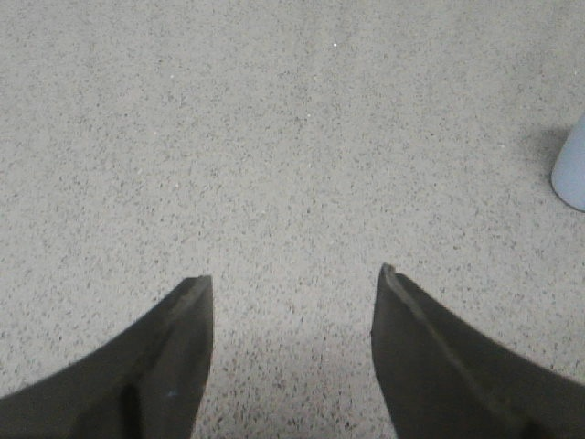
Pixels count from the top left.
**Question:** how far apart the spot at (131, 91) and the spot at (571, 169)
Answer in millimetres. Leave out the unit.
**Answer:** 386

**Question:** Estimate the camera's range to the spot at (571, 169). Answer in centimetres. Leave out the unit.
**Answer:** 35.1

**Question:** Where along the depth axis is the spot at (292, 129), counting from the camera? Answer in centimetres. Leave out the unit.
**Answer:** 40.9

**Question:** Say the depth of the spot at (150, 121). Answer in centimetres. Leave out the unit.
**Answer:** 40.7

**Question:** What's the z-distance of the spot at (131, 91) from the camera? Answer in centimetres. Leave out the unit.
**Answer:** 42.7

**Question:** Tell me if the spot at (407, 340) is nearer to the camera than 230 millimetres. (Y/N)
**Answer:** Y.

